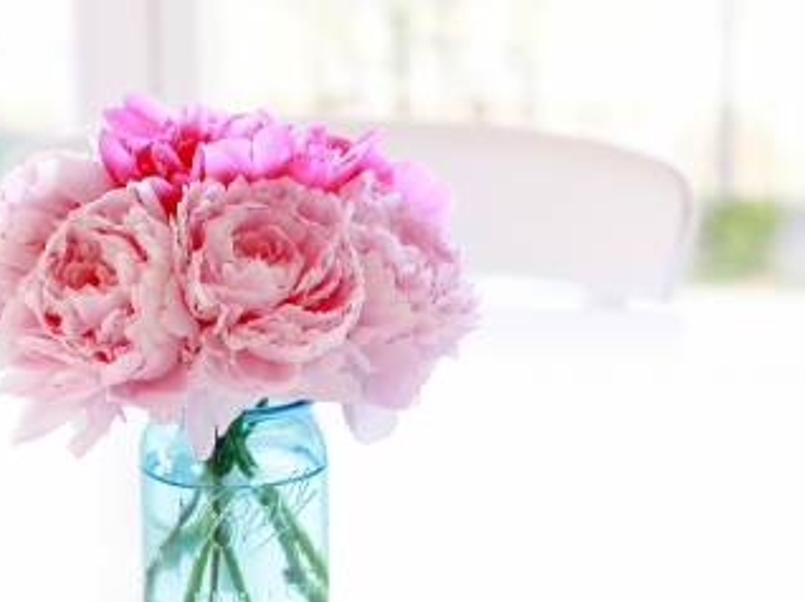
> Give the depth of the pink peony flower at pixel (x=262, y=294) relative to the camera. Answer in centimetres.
105 centimetres
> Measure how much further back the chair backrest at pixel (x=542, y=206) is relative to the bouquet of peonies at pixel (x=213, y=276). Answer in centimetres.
89 centimetres
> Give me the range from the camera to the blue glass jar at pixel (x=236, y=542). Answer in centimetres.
114 centimetres
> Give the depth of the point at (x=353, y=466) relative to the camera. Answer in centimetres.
145 centimetres
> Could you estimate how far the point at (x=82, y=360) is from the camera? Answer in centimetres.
105 centimetres
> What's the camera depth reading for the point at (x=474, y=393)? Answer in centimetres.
160 centimetres
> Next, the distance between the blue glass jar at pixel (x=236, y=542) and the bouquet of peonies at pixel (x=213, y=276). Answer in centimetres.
14 centimetres
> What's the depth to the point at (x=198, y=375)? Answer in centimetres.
105 centimetres
